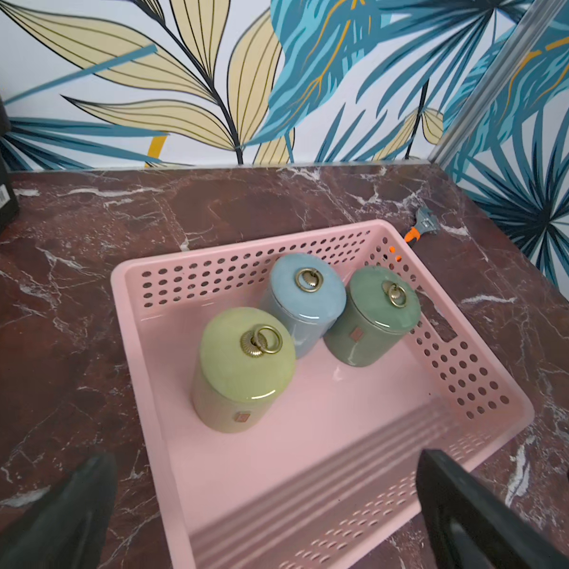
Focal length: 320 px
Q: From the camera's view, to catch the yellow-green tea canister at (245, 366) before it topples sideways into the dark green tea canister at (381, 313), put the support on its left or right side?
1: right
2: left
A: 1
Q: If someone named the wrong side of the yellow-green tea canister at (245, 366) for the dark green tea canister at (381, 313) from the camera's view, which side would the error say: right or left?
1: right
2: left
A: 2
